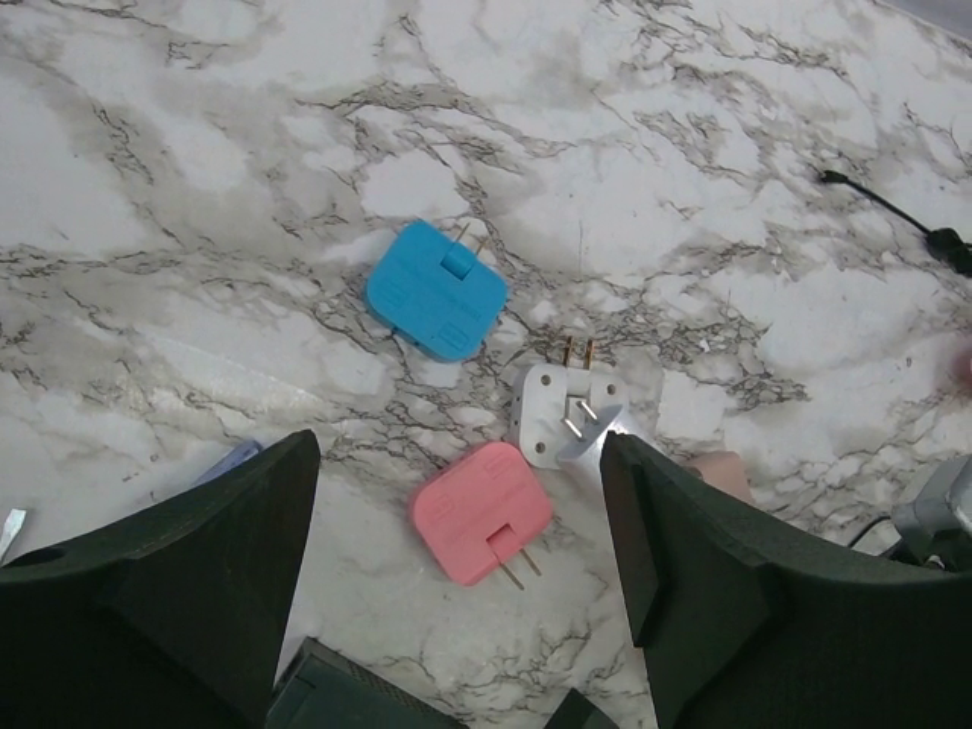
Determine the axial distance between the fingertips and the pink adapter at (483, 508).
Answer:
about 5.8 cm
